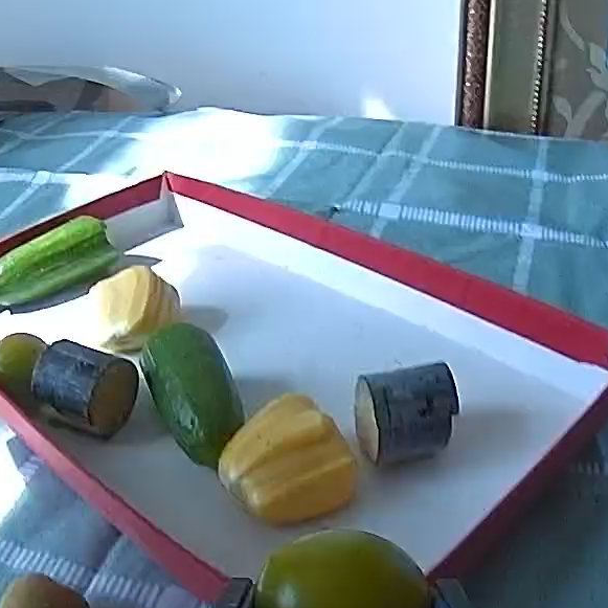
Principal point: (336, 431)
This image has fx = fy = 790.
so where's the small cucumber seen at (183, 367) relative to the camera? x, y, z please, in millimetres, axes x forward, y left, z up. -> 308, 62, 16
